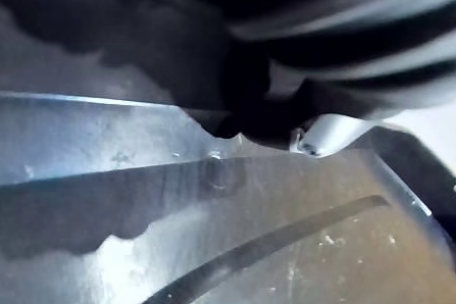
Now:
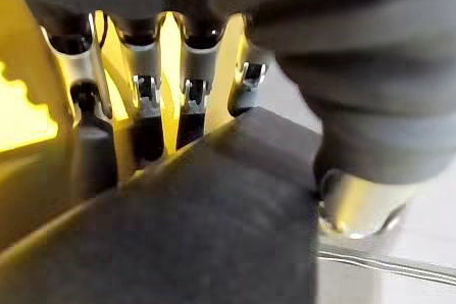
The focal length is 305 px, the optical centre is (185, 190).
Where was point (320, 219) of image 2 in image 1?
on the gripper
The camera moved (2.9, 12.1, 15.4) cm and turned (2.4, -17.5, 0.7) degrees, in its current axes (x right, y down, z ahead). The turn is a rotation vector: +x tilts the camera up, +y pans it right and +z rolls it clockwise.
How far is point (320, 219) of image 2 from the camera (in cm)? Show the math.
Match in image 1: it moves with the camera, so can't triangulate
Estimated depth: about 9.0 cm
